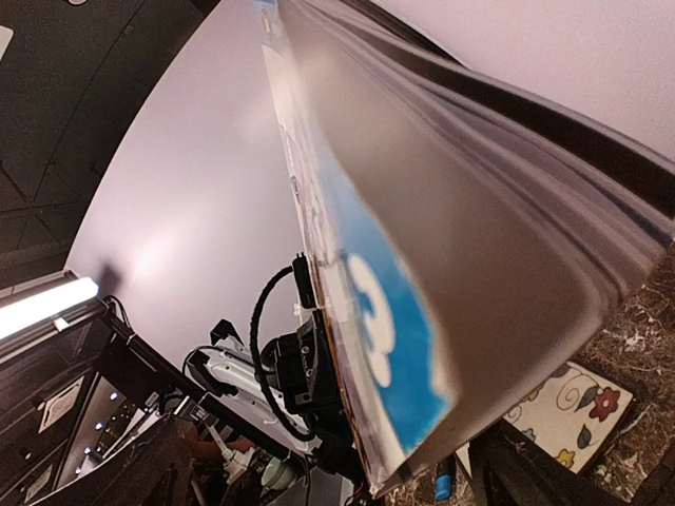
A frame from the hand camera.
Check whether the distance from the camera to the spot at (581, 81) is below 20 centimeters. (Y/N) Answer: N
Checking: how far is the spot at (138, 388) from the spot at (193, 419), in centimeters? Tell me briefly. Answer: Taking depth into account, the spot at (138, 388) and the spot at (193, 419) are 23.1 centimeters apart.
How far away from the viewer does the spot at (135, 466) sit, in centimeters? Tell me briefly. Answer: From the lens, the spot at (135, 466) is about 6.3 centimeters away.
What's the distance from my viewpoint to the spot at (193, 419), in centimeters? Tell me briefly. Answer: In this image, the depth of the spot at (193, 419) is roughly 108.4 centimeters.
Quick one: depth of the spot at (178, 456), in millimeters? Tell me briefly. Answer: The spot at (178, 456) is at a depth of 82 millimeters.
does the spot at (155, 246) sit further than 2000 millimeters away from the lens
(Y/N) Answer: N
